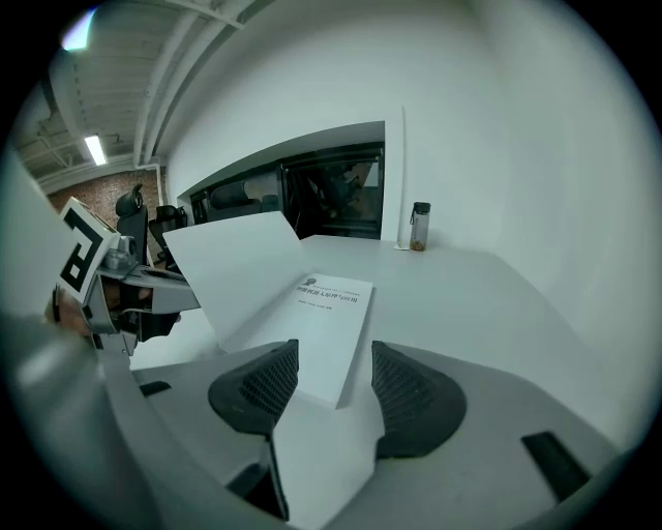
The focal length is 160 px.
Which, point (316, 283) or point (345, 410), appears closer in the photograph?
point (345, 410)

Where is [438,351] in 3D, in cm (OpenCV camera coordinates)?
(14.5, 12.0, 18.0)

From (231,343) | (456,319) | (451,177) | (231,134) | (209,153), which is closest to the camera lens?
(231,343)

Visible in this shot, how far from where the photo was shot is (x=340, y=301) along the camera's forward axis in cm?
30.2

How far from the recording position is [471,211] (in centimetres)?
56.0

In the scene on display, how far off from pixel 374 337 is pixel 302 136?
1.055 meters

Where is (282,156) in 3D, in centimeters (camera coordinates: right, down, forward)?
(-42.3, -90.0, 110.5)

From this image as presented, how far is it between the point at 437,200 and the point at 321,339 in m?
0.761

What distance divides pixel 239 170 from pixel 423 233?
173.9 cm

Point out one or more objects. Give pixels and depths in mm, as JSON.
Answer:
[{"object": "book", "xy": [329, 329], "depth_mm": 235}]

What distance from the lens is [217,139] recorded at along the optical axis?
106.2cm

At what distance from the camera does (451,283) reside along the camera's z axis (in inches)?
13.75

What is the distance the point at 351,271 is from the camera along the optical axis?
0.439 m

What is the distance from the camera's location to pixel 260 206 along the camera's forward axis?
1014mm

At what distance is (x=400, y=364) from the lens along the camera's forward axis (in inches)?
2.96

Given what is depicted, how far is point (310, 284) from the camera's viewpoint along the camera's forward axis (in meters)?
0.371

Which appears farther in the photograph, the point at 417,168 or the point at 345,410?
the point at 417,168

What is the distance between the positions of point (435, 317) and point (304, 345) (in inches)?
8.95
